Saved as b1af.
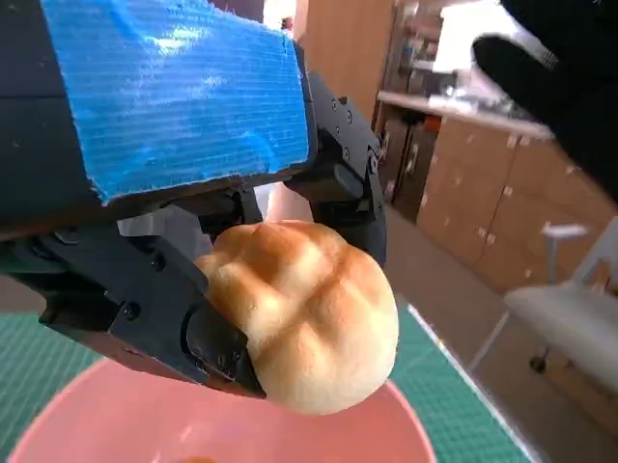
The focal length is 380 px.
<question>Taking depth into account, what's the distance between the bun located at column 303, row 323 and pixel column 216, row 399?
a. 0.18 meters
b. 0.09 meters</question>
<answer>a</answer>
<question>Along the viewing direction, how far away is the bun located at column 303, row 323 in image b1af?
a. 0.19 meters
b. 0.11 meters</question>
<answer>b</answer>
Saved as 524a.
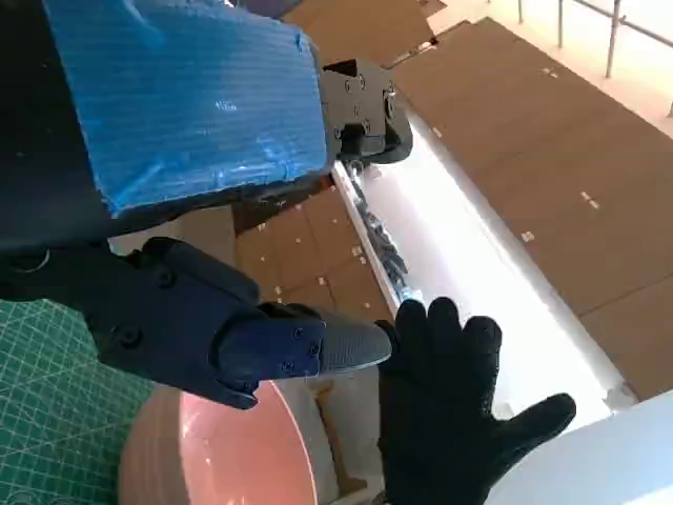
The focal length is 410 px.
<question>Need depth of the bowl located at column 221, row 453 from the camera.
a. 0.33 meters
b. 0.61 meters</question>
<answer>a</answer>
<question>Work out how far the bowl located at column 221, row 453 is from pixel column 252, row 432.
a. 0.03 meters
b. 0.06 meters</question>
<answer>a</answer>
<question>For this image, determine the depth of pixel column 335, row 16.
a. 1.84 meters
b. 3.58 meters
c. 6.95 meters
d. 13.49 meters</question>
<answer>b</answer>
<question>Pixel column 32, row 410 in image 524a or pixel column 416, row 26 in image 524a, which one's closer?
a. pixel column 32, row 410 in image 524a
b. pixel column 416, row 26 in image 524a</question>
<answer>a</answer>
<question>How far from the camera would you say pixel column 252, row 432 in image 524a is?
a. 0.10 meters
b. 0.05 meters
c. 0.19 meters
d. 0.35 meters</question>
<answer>d</answer>
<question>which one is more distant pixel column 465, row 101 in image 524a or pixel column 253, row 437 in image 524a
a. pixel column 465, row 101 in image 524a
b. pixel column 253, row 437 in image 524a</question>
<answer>a</answer>
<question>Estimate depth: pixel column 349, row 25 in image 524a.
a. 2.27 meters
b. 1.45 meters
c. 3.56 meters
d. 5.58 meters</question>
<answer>c</answer>
